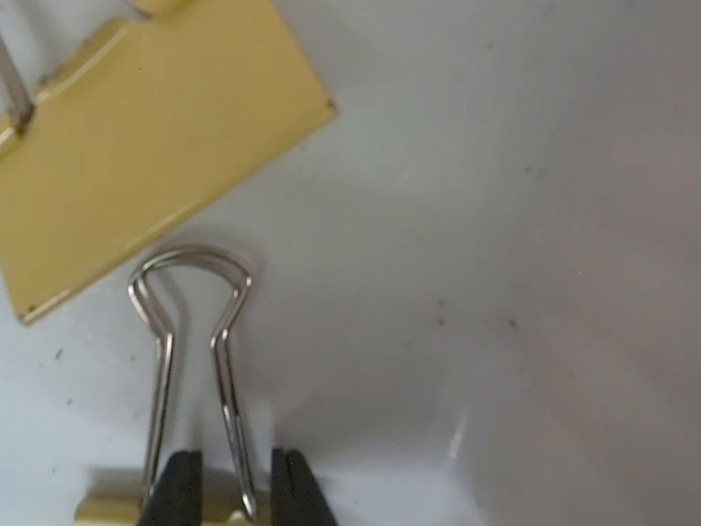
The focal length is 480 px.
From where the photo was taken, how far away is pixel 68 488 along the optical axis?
9.9cm

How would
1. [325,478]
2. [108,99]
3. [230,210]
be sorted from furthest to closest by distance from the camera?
1. [325,478]
2. [230,210]
3. [108,99]

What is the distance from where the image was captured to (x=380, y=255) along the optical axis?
0.087 metres

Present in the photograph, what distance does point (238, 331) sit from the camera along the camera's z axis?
0.089m

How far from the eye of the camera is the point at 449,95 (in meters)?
0.077

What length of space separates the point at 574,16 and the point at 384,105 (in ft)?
0.093

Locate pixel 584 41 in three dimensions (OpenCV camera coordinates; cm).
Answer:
(3.3, -3.0, 7.6)

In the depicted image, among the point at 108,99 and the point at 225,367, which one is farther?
the point at 225,367

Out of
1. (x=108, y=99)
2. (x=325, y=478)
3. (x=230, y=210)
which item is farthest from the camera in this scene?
(x=325, y=478)

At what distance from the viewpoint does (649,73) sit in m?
0.081

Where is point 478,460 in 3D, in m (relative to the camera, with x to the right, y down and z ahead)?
(0.023, 0.035, 0.108)

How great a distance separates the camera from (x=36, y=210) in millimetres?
57

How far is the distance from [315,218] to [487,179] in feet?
0.093

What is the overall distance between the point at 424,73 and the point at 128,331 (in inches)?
2.60

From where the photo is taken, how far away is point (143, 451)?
3.87 inches

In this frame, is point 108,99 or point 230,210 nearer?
point 108,99

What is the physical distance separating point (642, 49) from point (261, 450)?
0.091 metres

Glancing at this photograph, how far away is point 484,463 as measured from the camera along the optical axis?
4.24 inches

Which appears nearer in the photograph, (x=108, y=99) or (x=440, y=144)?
(x=108, y=99)

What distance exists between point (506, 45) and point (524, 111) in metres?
0.010

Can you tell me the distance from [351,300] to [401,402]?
23 millimetres

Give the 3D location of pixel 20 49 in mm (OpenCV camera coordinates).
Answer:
(-49, -30, 61)

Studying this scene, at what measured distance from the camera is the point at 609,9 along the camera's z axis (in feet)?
0.246
